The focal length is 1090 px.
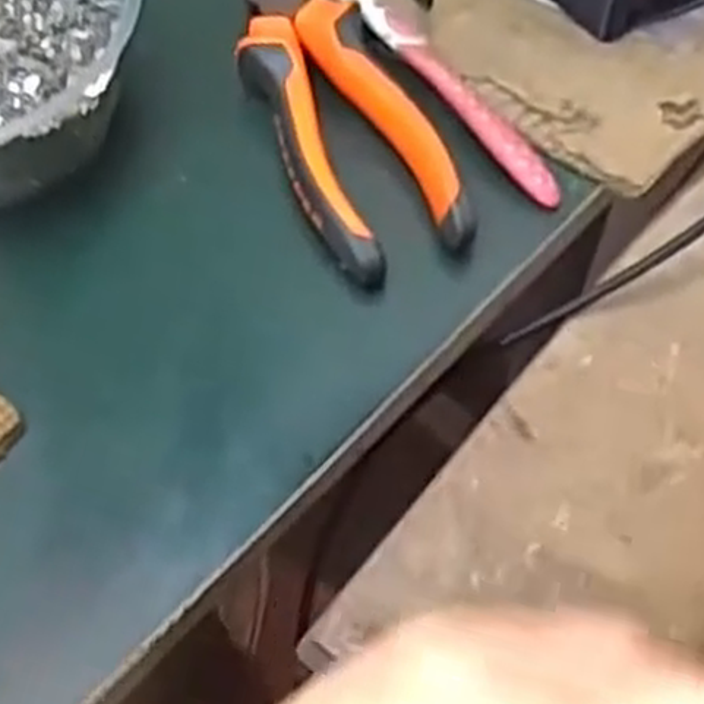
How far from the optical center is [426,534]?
0.38m

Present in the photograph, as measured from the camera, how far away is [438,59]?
436 millimetres

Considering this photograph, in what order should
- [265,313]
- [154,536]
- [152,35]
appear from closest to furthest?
[154,536] → [265,313] → [152,35]

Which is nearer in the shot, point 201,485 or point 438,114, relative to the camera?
point 201,485

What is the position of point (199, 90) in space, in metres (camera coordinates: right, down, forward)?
(-0.062, -0.106, 0.445)

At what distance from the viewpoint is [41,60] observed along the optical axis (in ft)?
1.40

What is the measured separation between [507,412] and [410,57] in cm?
14.3

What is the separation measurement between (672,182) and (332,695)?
281mm

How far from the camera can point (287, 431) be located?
0.38m

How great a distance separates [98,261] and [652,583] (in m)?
0.23

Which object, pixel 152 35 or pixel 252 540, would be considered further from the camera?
pixel 152 35

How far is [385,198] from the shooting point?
0.42 m

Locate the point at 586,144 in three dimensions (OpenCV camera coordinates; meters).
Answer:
(0.087, -0.077, 0.424)

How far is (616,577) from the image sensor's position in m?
0.37

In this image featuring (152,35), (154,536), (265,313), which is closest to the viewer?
(154,536)

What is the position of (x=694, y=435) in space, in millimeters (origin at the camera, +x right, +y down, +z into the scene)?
(120, 30, 395)

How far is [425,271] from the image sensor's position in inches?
16.33

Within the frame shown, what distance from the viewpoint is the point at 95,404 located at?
0.38 m

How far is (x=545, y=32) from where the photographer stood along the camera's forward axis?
1.482 ft

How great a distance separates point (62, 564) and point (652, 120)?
0.888ft

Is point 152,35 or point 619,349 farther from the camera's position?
point 152,35

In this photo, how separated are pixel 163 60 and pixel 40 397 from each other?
0.16 m

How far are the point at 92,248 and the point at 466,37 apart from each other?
170 millimetres
